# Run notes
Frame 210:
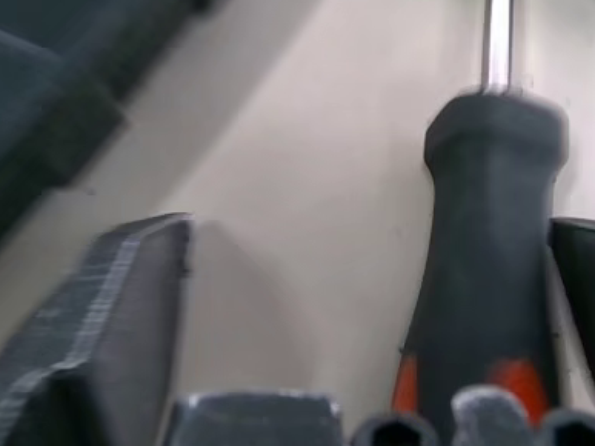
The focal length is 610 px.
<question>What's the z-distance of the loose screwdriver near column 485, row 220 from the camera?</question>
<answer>Roughly 94 millimetres.</answer>
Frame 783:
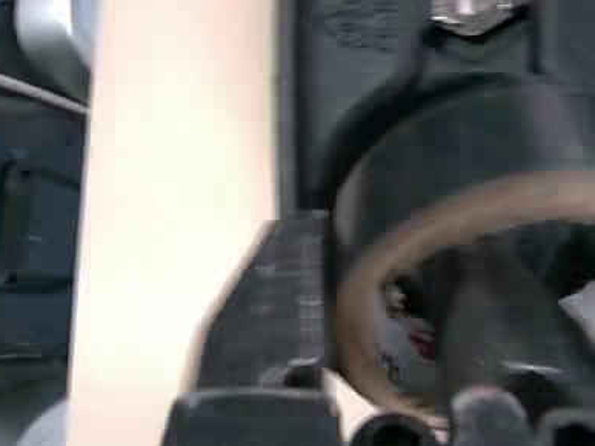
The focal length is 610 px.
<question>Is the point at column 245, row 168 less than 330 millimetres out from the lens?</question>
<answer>Yes.</answer>
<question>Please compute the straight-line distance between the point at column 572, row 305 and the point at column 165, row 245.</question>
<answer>Roughly 109 millimetres.</answer>
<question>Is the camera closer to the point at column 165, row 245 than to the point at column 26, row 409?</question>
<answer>Yes.</answer>
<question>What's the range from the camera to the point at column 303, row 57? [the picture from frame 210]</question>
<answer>Roughly 123 millimetres.</answer>
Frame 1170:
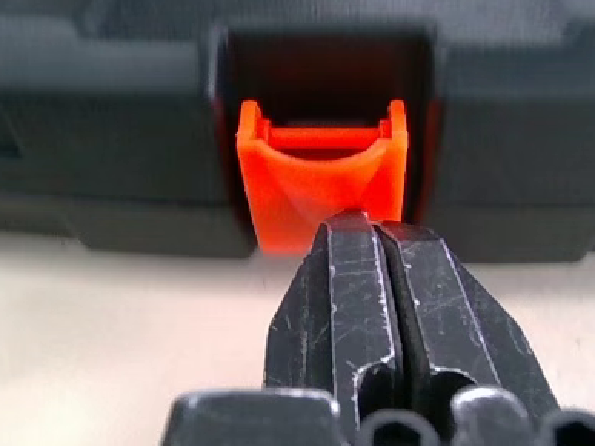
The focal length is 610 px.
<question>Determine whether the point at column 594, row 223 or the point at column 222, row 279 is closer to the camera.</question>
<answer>The point at column 594, row 223.</answer>
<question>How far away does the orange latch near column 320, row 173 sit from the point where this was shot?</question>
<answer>Roughly 93 millimetres.</answer>
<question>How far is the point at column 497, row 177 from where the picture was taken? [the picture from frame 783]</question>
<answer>Roughly 78 millimetres.</answer>
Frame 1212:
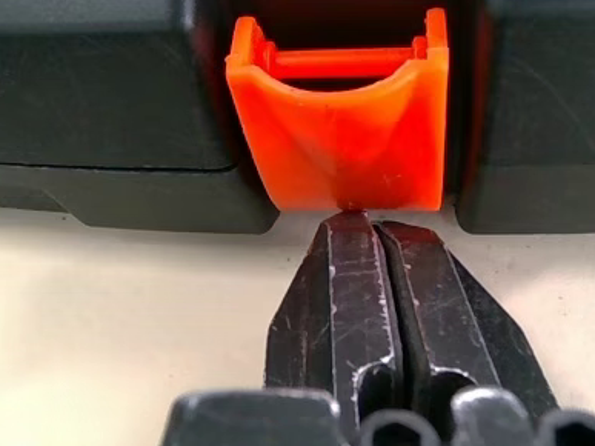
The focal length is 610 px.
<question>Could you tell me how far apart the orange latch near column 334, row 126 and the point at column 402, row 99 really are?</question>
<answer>Roughly 9 millimetres.</answer>
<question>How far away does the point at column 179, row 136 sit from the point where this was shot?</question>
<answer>Roughly 84 millimetres.</answer>
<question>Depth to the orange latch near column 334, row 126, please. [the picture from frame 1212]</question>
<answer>Roughly 73 millimetres.</answer>
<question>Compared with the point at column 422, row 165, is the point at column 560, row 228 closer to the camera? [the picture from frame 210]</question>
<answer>Yes.</answer>
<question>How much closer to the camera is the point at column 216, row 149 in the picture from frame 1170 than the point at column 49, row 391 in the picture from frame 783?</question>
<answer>208 millimetres.</answer>
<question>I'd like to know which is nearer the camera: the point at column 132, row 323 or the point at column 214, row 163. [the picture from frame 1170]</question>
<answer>The point at column 214, row 163.</answer>
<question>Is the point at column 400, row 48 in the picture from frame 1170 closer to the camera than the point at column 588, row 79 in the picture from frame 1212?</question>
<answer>No.</answer>
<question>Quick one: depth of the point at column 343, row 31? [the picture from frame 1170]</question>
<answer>Roughly 97 millimetres.</answer>
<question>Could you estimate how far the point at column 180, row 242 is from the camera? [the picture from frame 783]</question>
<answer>Roughly 169 millimetres.</answer>
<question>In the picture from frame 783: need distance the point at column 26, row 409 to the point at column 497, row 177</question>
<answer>Roughly 295 millimetres.</answer>
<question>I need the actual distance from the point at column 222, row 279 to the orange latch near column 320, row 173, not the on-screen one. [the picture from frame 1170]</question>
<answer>Roughly 58 millimetres.</answer>
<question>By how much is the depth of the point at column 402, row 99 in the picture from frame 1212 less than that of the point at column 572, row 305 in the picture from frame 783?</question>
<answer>31 millimetres.</answer>
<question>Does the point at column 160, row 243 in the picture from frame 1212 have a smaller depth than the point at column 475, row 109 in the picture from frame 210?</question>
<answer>No.</answer>
